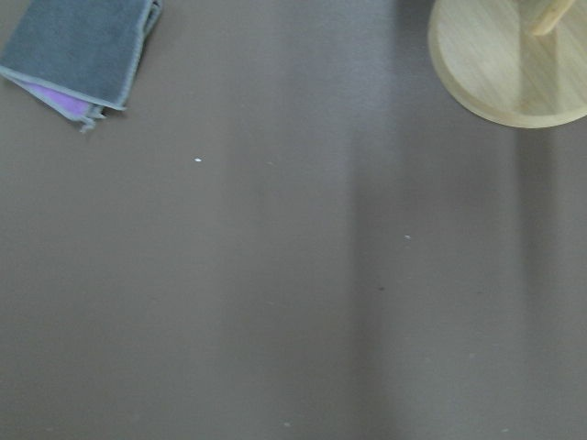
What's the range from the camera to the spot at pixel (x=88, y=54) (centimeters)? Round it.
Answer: Somewhere near 38 cm.
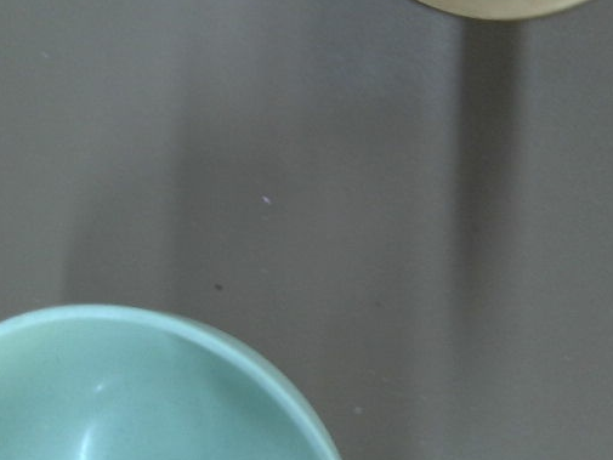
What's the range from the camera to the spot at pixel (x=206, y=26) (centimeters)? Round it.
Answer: Somewhere near 25 cm.
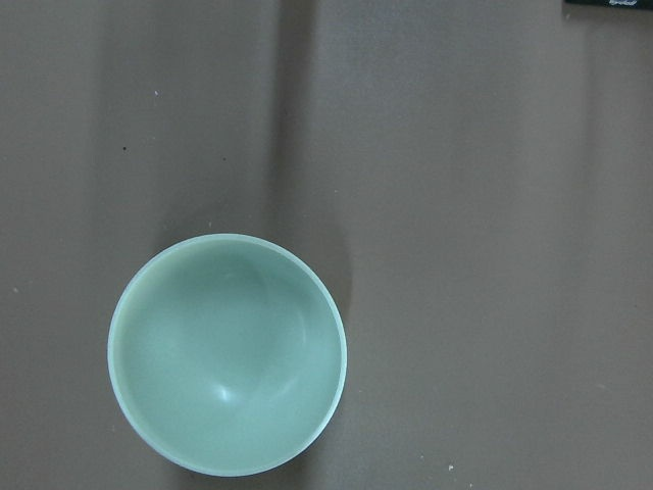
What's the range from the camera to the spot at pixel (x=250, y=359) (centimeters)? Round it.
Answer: Somewhere near 32 cm.
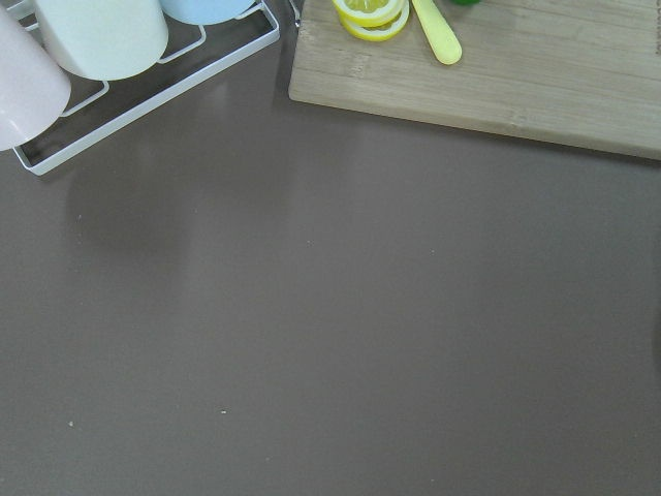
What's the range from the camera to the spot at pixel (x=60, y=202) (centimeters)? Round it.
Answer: Somewhere near 37 cm.
